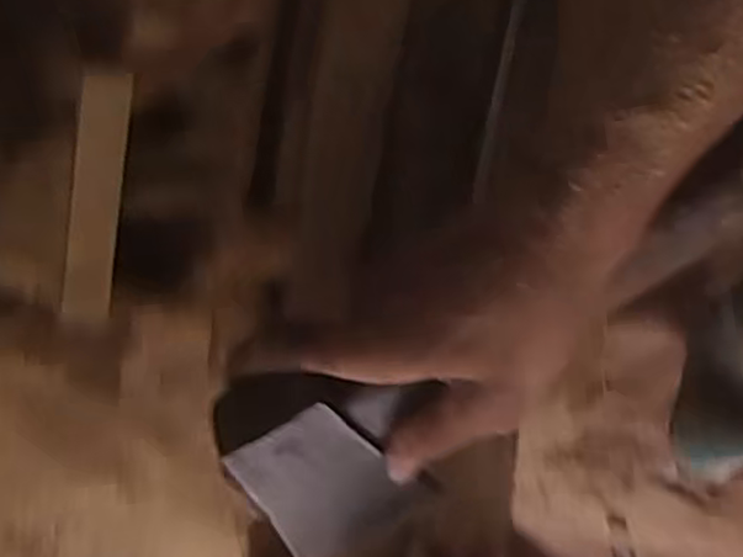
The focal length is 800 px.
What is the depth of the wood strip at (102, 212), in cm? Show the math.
Endpoints: (108, 71), (83, 322)
Real span ≈ 18.5 cm
Span in pixels = √((108 − 83)² + (322 − 71)²) = 252 px
Distance = focal length × real span / span in pixels = 800 × 18.5 / 252 = 58.7 cm
